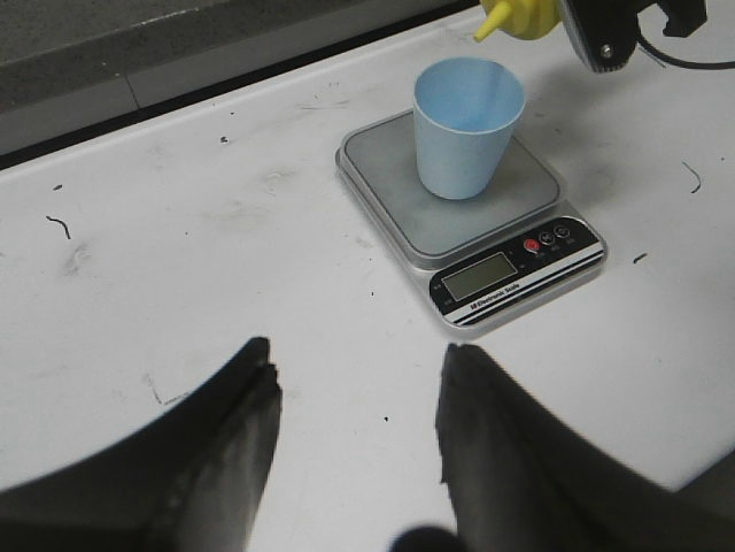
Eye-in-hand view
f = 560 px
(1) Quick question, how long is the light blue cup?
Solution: close to 9.9 cm
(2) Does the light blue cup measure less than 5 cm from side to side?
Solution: no
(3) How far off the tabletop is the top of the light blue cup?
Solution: It reaches 12.0 cm.
